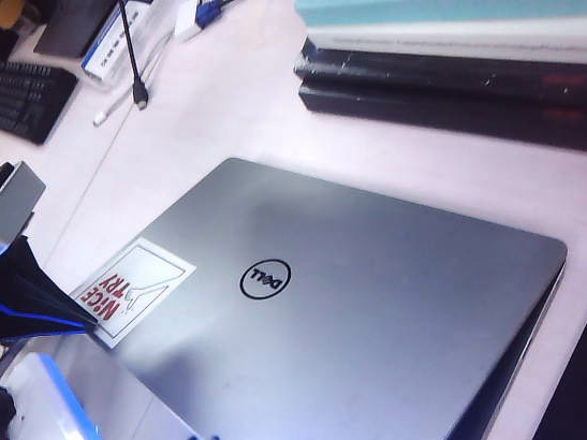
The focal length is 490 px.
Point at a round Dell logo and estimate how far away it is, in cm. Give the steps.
Position in the image: (265, 279)
Endpoints: (240, 279), (289, 279)
Apparent size = 289 − 240 = 49 px
Actual size ≈ 4.0 cm
Depth = focal length × actual size / apparent size = 490 × 4.0 / 49 = 40.0 cm
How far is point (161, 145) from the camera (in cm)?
62.2
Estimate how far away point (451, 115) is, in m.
0.378
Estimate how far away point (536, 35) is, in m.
0.306
